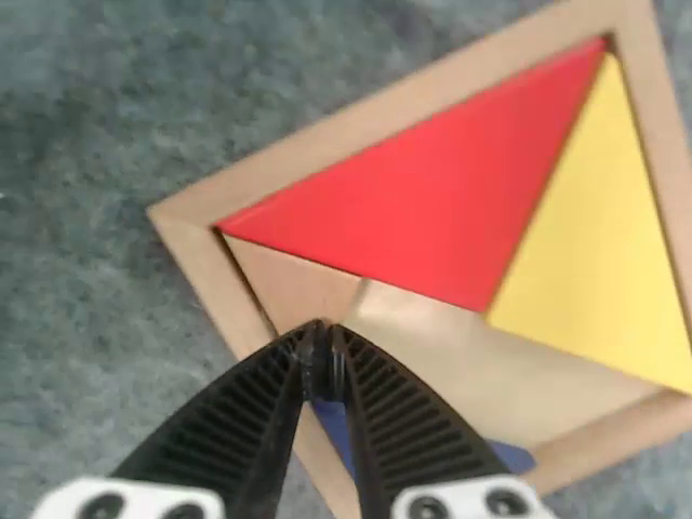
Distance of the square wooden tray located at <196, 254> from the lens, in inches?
The square wooden tray located at <196, 254> sits about 4.6 inches away.

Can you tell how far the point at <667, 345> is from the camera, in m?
Its depth is about 0.136 meters.

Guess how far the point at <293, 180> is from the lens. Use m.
About 0.113 meters.

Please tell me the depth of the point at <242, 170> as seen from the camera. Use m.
Maybe 0.111 meters.

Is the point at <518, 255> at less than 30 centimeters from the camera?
Yes.

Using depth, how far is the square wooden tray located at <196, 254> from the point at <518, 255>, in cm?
Roughly 8.0 centimeters in a straight line.

